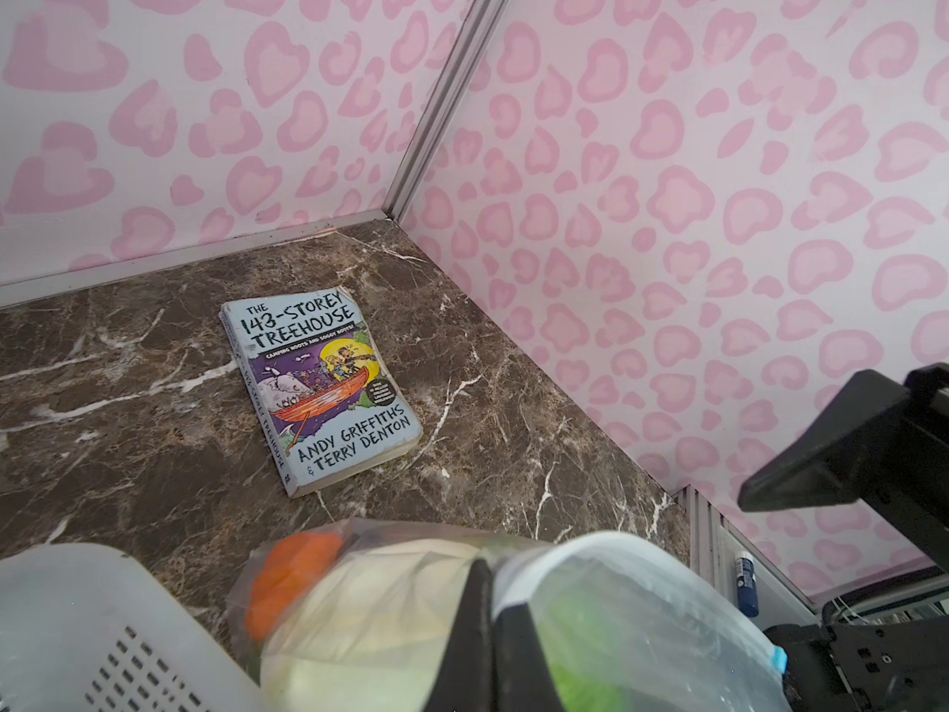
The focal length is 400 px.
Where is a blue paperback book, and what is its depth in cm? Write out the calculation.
Pixel: (338, 419)
Opposite edges: (290, 294), (358, 472)
Apparent span = √((358 - 290)² + (472 - 294)²) = 191 px
Real span ≈ 20.1 cm
Distance = focal length · real span / apparent span = 400 · 20.1 / 191 = 42.1 cm
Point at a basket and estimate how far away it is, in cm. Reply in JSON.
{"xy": [61, 630], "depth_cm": 18.8}
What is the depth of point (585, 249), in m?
0.668
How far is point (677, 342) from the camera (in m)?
0.662
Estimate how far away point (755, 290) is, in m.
0.592
